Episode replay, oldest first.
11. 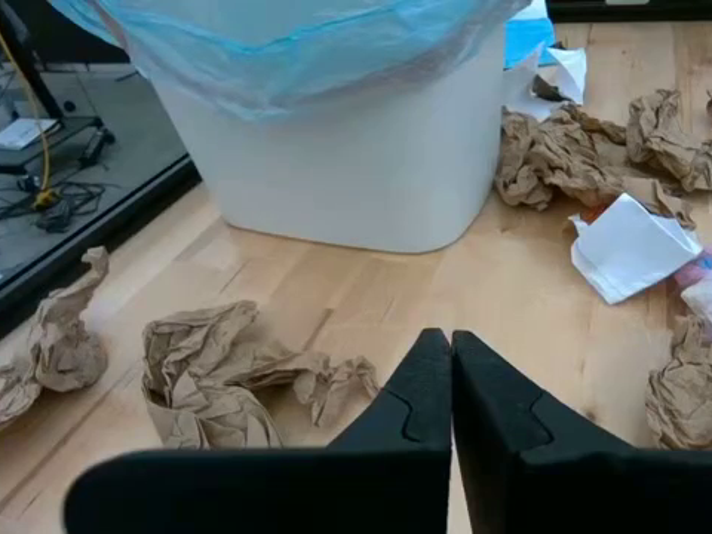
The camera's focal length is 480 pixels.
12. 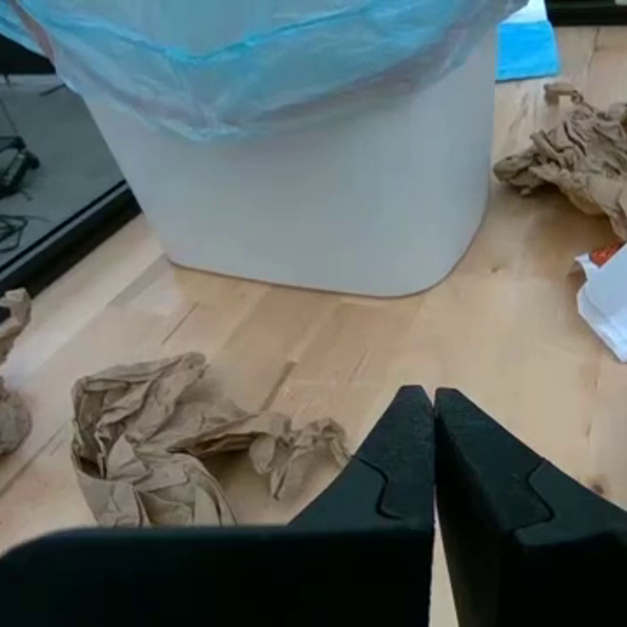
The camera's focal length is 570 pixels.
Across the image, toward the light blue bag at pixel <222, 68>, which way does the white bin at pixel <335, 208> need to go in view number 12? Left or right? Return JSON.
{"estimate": "left"}
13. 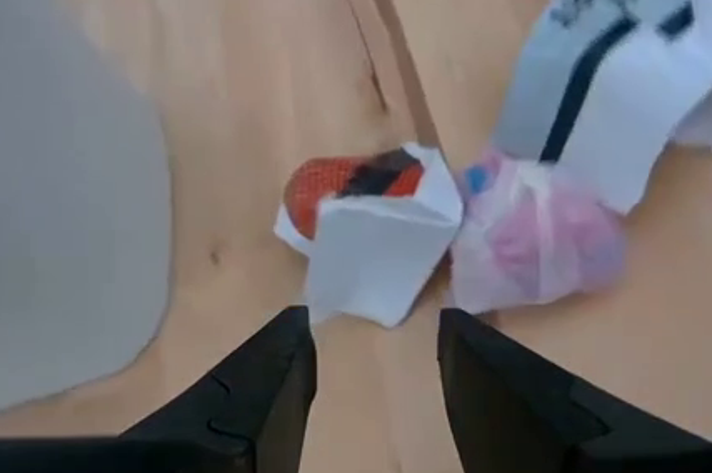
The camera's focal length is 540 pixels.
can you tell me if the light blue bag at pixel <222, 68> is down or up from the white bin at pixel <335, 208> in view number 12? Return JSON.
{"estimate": "up"}
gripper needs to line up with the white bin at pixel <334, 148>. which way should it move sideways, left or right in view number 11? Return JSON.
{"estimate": "left"}
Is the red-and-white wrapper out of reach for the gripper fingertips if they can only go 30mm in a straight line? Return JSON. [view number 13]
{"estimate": true}
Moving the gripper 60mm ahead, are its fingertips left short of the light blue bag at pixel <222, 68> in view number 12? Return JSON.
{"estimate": true}
